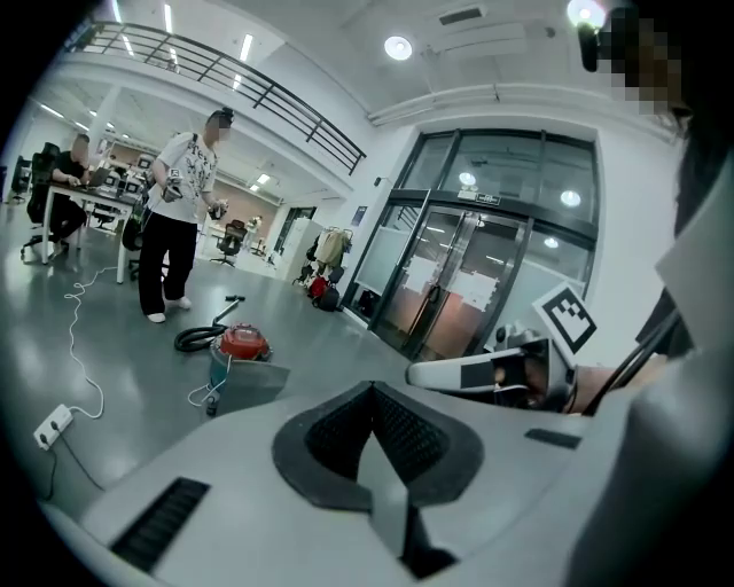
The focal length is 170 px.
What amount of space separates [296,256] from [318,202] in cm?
236.2

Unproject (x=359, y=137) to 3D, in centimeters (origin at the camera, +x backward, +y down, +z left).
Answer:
(-361.7, -415.2, 29.1)

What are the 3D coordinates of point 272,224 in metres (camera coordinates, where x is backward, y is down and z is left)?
(-7.480, -3.461, 4.804)

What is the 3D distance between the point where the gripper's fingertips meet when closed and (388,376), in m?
1.96

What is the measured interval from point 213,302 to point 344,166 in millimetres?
4123

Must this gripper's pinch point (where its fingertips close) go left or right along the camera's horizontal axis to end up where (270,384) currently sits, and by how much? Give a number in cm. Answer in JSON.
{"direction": "left", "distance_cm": 47.3}

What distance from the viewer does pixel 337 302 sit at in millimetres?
3204

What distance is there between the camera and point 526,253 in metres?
1.73

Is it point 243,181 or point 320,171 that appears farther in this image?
point 243,181

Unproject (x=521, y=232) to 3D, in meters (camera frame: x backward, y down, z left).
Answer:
(-1.793, -0.829, -1.992)

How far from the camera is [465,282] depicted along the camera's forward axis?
7.308 feet

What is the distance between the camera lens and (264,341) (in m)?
0.81

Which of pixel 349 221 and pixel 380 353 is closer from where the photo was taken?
pixel 380 353

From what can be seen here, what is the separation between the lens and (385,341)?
289.0cm

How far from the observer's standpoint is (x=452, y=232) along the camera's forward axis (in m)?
2.44

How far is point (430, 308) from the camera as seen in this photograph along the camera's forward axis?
2.49m

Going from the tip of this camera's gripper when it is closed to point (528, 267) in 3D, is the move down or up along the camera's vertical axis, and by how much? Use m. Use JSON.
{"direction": "up", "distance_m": 0.390}

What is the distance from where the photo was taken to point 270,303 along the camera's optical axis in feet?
7.59

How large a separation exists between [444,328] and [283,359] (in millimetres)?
2034

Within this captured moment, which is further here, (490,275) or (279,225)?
(279,225)

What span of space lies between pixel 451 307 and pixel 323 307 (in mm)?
2114

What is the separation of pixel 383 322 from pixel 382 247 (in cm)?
146.2

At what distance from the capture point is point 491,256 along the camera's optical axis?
204.1 cm

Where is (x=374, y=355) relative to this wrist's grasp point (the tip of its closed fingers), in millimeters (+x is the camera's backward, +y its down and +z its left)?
(-2107, 760, -43)

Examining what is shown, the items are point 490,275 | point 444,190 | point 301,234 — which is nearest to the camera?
point 490,275

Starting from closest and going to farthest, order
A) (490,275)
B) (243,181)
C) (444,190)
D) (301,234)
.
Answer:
1. (490,275)
2. (444,190)
3. (301,234)
4. (243,181)

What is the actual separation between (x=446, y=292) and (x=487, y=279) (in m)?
0.60
